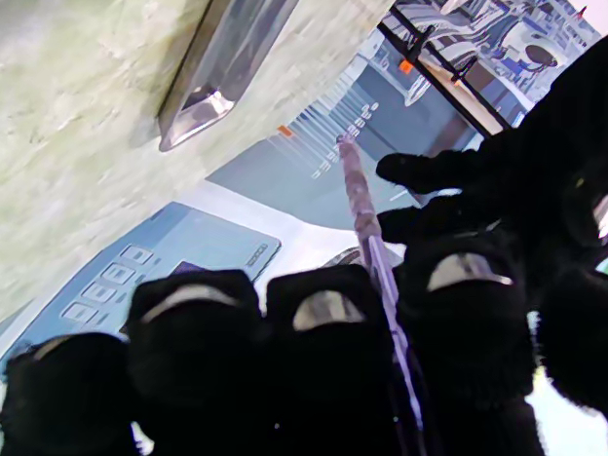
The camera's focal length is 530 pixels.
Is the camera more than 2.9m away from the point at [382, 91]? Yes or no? No.
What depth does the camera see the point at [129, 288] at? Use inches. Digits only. 26.3
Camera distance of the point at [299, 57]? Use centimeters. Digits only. 70.9
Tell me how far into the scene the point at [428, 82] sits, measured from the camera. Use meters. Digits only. 1.242
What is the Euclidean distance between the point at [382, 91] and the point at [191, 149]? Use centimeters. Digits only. 71.4
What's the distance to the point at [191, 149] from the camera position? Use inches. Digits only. 24.6
